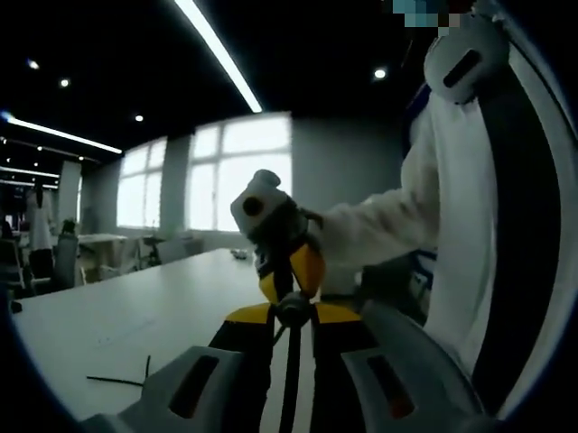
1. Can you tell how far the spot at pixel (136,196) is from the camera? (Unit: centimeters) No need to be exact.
283 centimeters
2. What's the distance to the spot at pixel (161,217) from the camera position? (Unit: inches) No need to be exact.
108 inches
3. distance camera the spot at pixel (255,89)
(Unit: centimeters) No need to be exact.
217 centimeters
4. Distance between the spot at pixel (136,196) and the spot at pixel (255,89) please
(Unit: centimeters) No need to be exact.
294 centimeters
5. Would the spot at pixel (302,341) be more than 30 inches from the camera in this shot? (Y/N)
N
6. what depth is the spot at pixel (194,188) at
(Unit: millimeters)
2704 millimeters
